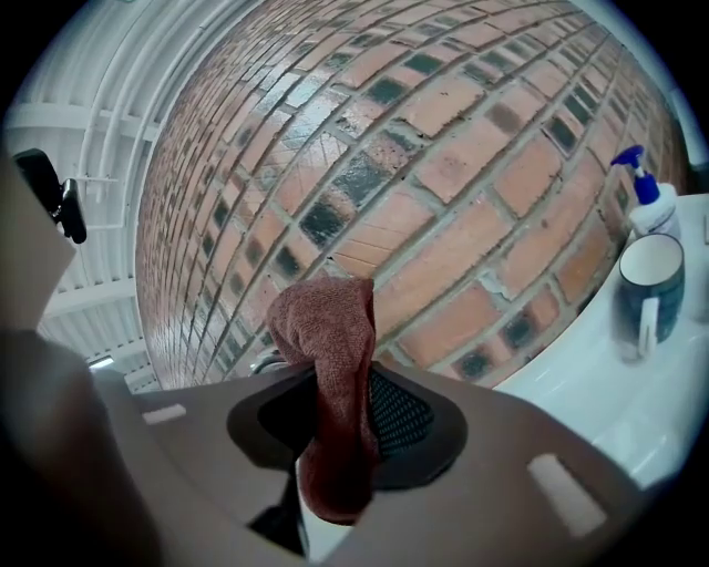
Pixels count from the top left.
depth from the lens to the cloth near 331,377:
0.08 metres
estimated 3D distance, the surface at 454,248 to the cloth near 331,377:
0.15 metres
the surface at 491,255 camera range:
0.14 metres
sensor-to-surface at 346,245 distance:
0.18 metres
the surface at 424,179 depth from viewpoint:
0.15 metres
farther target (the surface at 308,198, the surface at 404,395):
The surface at 308,198
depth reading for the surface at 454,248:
0.15 metres
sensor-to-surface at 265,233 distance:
0.22 metres
